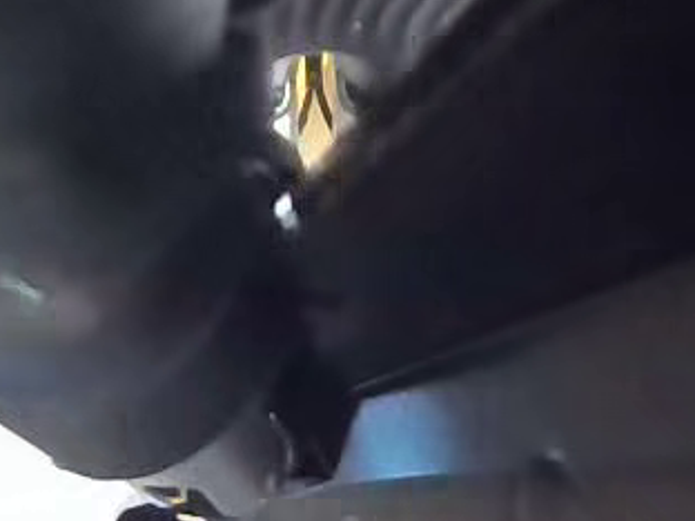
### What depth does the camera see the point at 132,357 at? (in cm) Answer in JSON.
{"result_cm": 7.6}

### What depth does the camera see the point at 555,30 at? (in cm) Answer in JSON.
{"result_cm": 7.2}

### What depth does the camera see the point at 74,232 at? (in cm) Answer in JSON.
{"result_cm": 6.1}

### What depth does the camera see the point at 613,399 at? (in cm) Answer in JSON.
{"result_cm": 7.5}

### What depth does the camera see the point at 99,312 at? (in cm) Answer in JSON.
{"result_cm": 6.9}

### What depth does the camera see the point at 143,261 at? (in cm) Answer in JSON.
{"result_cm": 6.7}

